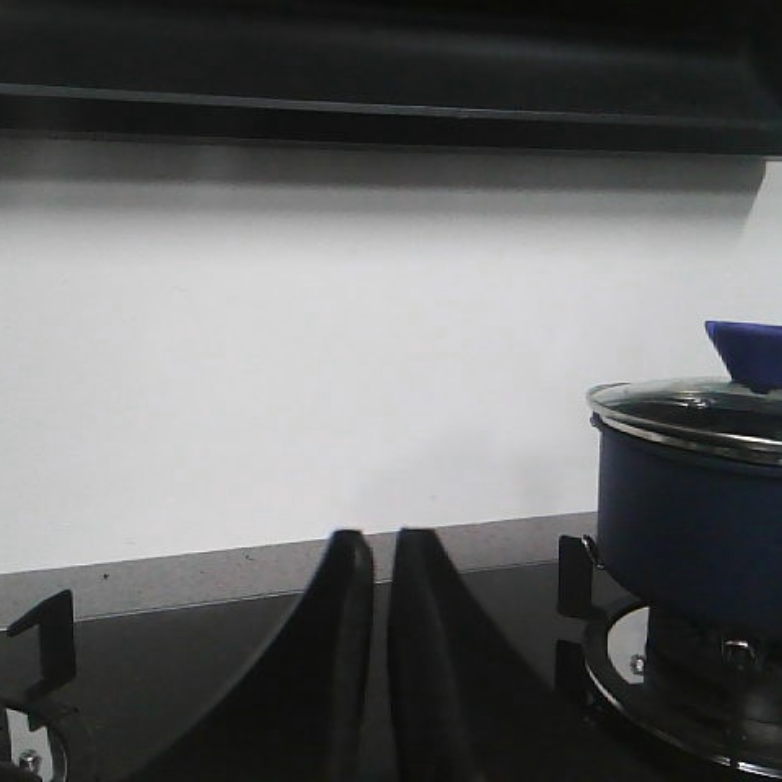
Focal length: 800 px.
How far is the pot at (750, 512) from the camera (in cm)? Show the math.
Physical span ≈ 14.2 cm
Opposite edges: (746, 325), (746, 634)
Span in pixels = 634 - 325 = 309 px
Depth = focal length · physical span / span in pixels = 800 · 14.2 / 309 = 36.8 cm
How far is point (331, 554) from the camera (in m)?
0.10
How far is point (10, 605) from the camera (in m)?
0.53
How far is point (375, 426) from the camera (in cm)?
64.0
